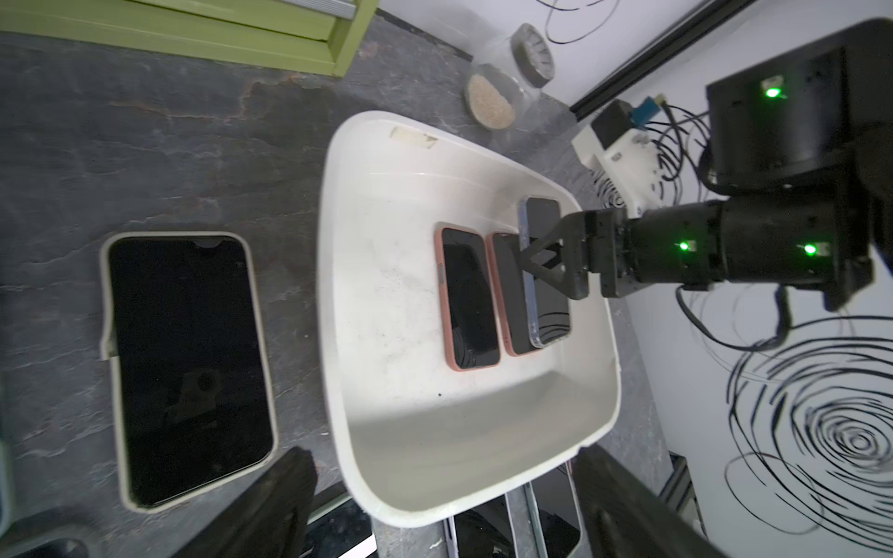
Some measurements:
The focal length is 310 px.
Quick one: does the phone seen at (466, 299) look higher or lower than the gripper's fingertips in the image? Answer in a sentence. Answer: The phone seen at (466, 299) is higher in the image.
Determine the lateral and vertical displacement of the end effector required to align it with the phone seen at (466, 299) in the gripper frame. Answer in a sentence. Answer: To center the phone seen at (466, 299) on the tool axis, the gripper moves 0.026 meters to the right and 0.083 meters down.
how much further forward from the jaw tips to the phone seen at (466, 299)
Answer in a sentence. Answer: Projected onto the approach axis, the distance from the fingertips to the phone seen at (466, 299) comes to 0.237 meters.
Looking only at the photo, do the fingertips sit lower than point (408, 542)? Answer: No.
